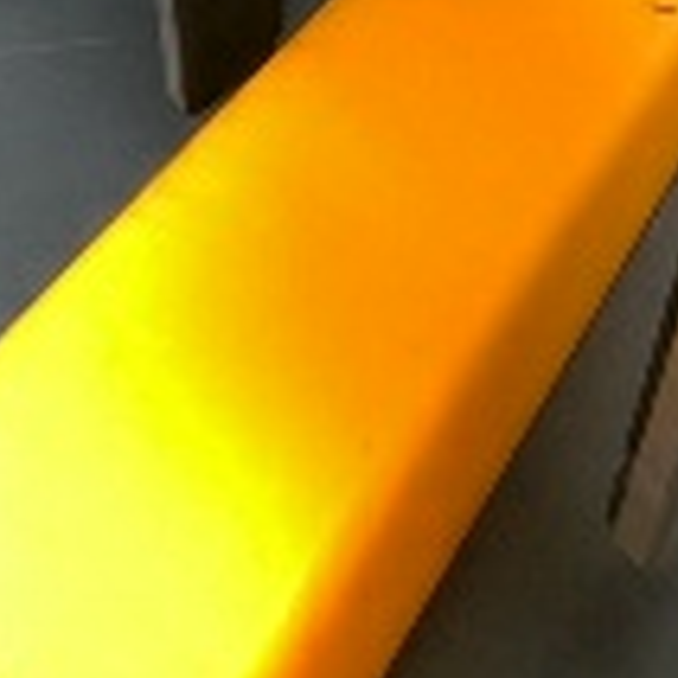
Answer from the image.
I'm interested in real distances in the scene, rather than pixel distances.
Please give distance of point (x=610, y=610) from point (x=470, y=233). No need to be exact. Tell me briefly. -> Roughly 4 centimetres.
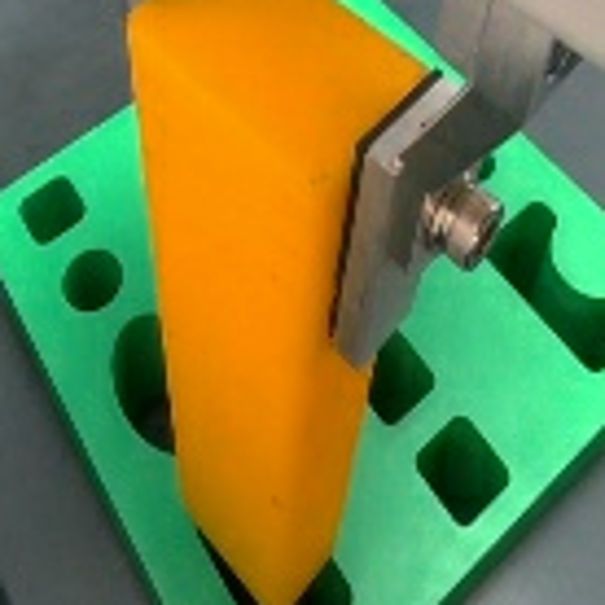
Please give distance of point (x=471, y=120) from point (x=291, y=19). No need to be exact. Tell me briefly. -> Roughly 4 centimetres.
